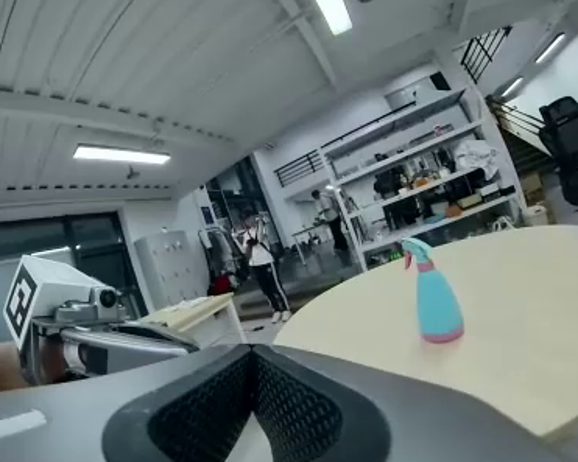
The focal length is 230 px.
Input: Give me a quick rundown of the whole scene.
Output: It's a tilted wide-angle view of a workshop-like room, with dark gripper jaws at the bottom and a pale round table holding a blue and pink spray bottle. Behind it are loaded metal shelves, grey lockers and a couple of people standing. Strip lights hang from a white ribbed ceiling.
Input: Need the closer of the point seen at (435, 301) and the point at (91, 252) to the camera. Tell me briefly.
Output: The point seen at (435, 301).
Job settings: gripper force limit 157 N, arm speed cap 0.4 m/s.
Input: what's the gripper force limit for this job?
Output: The gripper force limit is 157 N.
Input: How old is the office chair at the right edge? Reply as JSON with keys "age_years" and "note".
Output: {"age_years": null, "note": "can't tell the chair's age from a photo"}
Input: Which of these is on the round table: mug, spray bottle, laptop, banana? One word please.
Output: Sprayer
